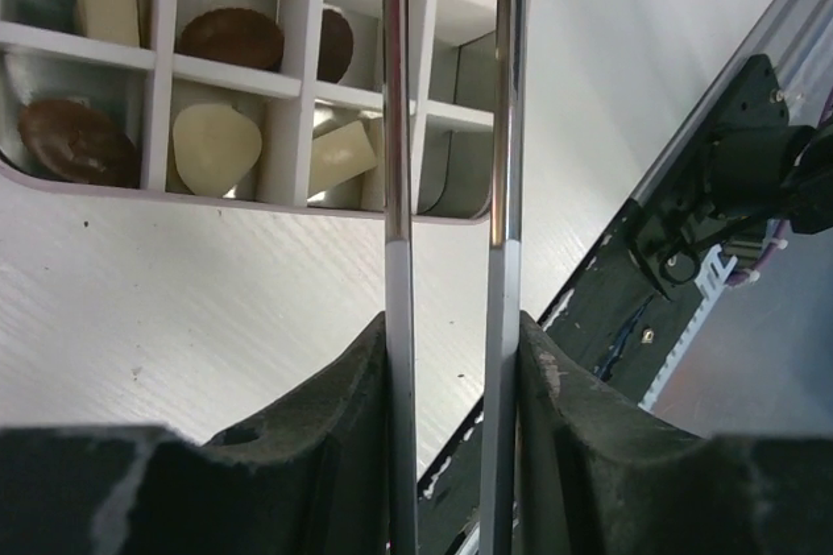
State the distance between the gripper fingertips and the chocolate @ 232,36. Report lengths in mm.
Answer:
138
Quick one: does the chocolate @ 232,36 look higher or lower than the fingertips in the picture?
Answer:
higher
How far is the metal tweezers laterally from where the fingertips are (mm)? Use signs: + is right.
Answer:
10
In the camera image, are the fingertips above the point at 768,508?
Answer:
yes
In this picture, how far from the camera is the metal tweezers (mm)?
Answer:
112
